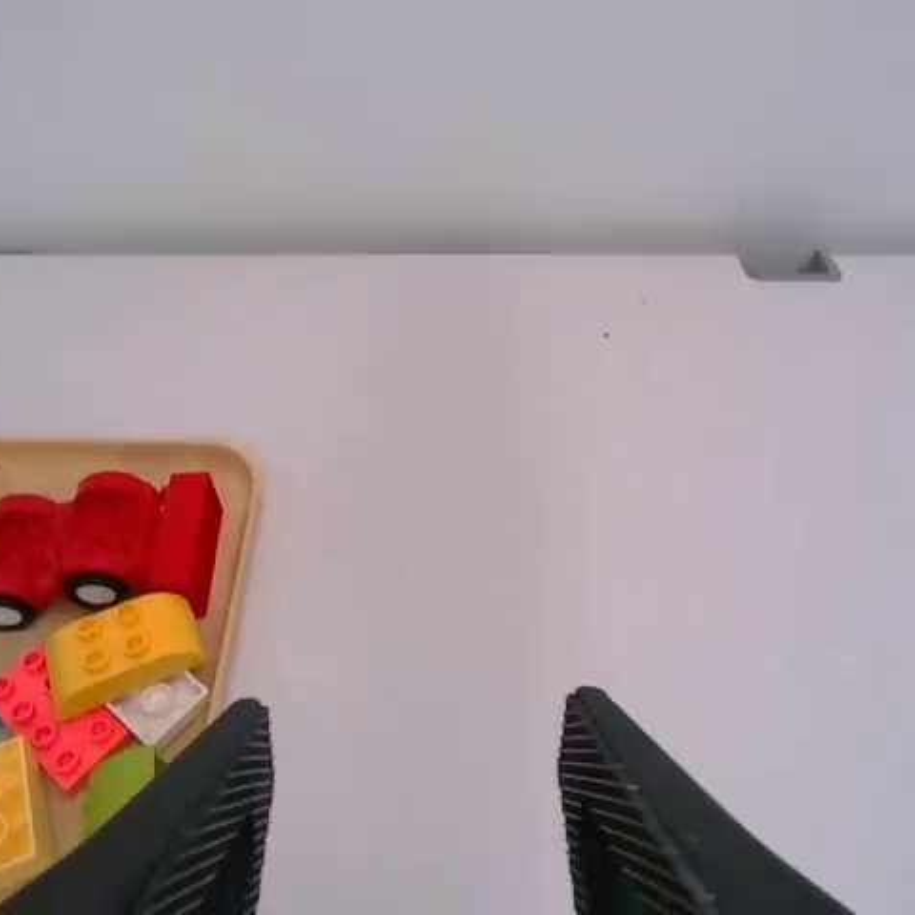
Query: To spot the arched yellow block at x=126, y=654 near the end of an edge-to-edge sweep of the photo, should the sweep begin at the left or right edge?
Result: right
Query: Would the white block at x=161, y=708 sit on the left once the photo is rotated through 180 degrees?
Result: no
